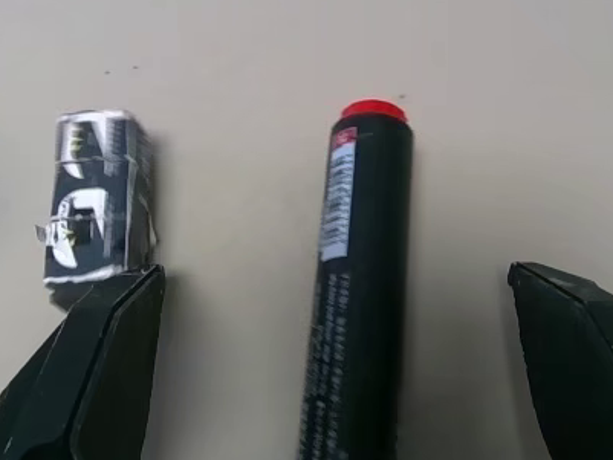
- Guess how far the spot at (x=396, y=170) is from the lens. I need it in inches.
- 4.9 in from the camera.
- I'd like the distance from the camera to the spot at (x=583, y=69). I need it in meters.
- Its depth is about 0.154 m.
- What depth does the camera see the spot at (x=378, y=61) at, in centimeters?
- The depth is 15.3 cm.
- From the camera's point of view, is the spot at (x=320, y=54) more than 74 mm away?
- yes
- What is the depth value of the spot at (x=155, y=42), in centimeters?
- That's 15.2 cm.
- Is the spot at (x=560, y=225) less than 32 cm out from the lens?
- yes
